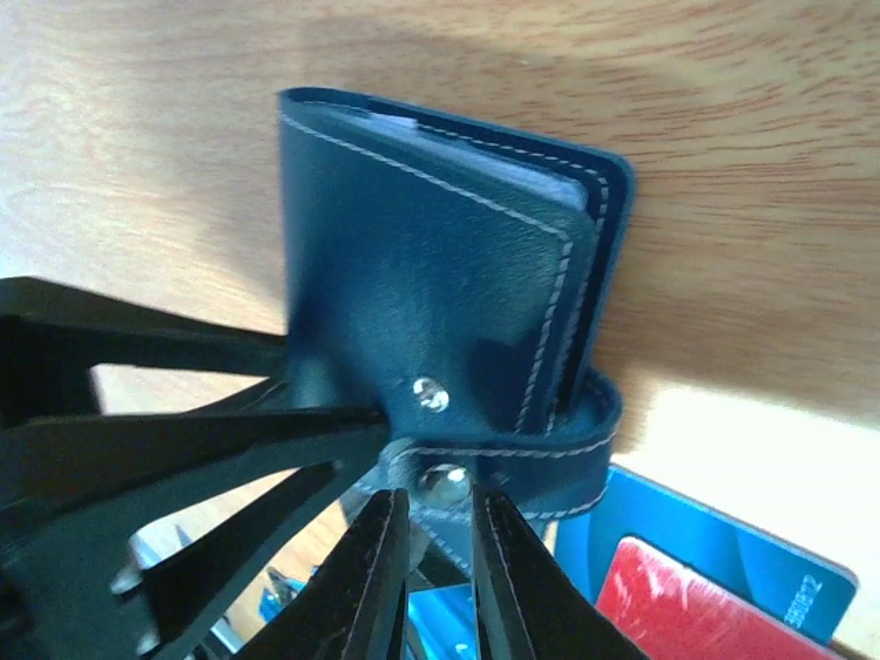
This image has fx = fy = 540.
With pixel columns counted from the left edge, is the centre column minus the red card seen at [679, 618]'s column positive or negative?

negative

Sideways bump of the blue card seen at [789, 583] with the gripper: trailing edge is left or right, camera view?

left

